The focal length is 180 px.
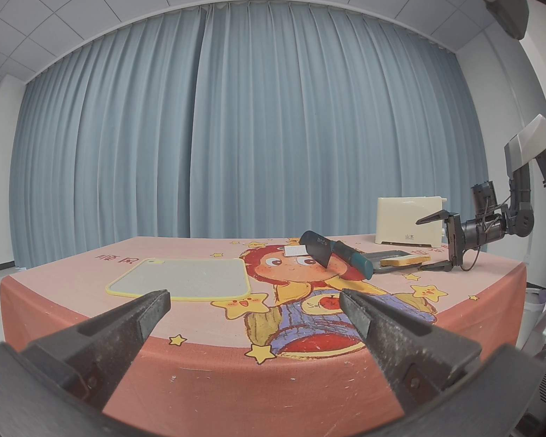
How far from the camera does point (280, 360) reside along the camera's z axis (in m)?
0.154

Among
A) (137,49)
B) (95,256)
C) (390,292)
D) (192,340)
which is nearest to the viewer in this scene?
(192,340)

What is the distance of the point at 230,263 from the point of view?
42.2 centimetres

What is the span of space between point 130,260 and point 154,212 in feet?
2.904

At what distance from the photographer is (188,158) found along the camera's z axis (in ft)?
3.707

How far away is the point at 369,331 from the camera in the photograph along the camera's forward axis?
0.078 meters

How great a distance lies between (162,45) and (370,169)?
206.8cm

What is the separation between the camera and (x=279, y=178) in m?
1.212

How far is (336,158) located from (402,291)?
3.699 ft

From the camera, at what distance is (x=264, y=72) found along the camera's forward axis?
1134 mm

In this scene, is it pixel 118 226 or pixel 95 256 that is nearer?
pixel 95 256

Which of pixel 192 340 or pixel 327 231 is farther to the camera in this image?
pixel 327 231

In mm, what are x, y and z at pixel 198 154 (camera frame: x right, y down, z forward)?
(-496, -430, 1121)

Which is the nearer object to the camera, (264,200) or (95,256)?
(95,256)

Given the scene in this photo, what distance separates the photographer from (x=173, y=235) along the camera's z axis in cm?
116.0

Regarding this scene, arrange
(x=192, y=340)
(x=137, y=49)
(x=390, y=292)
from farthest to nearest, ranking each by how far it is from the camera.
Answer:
(x=137, y=49), (x=390, y=292), (x=192, y=340)

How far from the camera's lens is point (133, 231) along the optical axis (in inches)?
44.93

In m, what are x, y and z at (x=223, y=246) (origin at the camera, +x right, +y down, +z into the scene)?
(-0.163, 0.095, 0.593)

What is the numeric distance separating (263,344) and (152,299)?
0.487 ft

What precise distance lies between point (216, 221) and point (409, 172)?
1569 mm

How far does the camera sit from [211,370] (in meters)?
0.141

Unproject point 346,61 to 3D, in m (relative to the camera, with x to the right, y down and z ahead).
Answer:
(0.660, -1.285, 1.177)

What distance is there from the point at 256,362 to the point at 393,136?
1.701 meters
